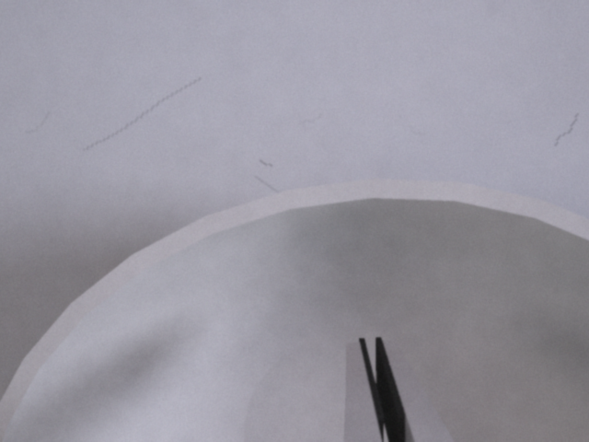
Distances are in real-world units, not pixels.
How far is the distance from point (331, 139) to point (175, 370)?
0.07 m

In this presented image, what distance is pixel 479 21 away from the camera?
115 millimetres

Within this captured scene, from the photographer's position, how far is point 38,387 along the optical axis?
3.50 inches

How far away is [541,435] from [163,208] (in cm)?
11.3

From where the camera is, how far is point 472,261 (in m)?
0.11

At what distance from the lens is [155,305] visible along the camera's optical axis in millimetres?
102

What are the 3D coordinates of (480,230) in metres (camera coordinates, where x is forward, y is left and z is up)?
(0.094, -0.035, -0.002)

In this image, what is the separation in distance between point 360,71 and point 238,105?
0.03 metres

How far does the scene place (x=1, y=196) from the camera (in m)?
0.13

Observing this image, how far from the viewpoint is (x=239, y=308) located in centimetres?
12.1

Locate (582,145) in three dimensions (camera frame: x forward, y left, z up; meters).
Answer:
(0.121, -0.070, 0.018)

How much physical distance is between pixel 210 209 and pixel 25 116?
49mm

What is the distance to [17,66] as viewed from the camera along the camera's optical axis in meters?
0.12

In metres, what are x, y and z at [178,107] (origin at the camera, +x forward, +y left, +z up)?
(0.122, 0.028, 0.027)

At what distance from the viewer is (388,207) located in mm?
87

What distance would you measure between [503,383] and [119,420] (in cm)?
9.6

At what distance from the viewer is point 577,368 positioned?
115mm
